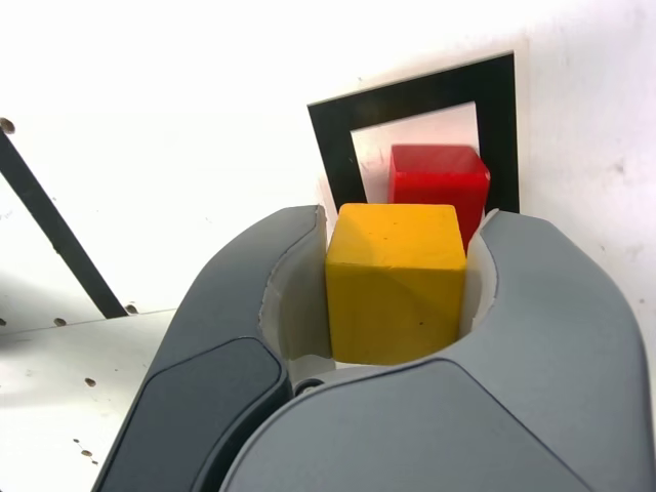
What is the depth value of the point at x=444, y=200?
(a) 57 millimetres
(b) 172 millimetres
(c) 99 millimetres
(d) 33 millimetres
(b) 172 millimetres
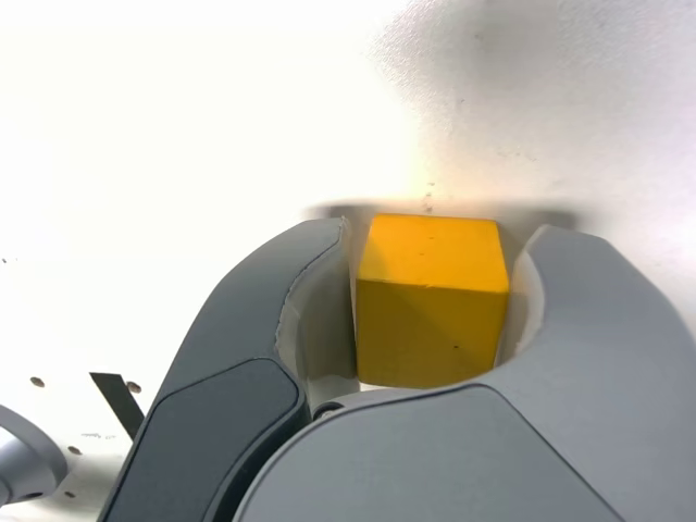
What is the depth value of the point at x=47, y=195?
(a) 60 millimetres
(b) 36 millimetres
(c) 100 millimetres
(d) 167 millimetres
(d) 167 millimetres
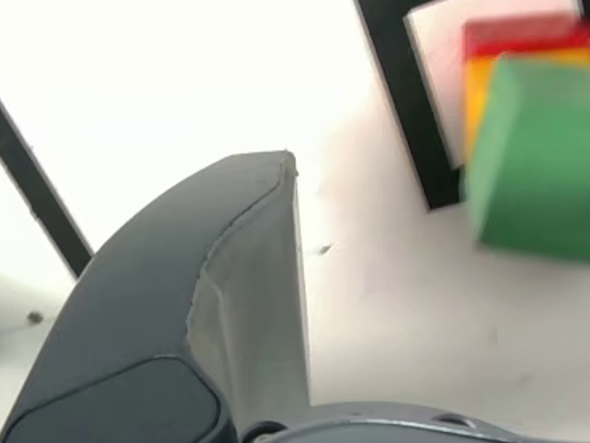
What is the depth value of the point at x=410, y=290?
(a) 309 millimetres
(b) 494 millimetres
(a) 309 millimetres
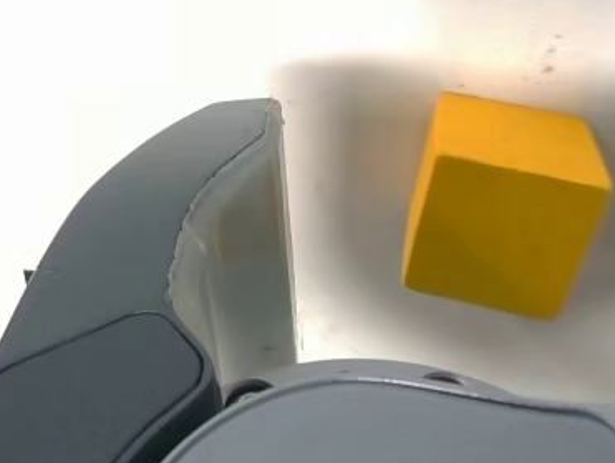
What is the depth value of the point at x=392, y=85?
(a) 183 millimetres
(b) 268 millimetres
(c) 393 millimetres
(a) 183 millimetres
